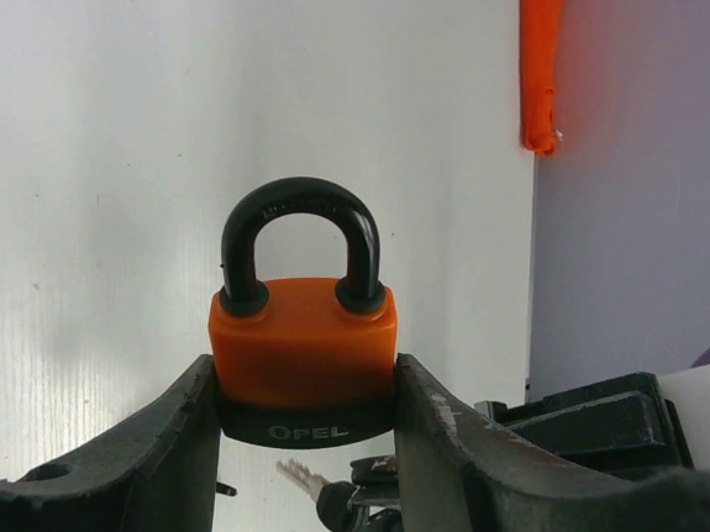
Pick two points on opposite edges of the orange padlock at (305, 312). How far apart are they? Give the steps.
True span ≈ 4.3 cm
Edge pixels: (210, 312), (396, 312)
Span in pixels = 396 − 210 = 186 px
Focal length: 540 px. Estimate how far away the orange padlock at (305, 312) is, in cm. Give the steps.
Distance = focal length × true span ÷ span in pixels = 540 × 4.3 ÷ 186 = 12.5 cm
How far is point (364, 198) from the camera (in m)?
0.54
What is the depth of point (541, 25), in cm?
73.0
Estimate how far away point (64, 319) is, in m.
0.36
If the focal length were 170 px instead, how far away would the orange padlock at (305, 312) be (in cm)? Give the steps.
Distance = focal length × true span ÷ span in pixels = 170 × 4.3 ÷ 186 = 3.9 cm
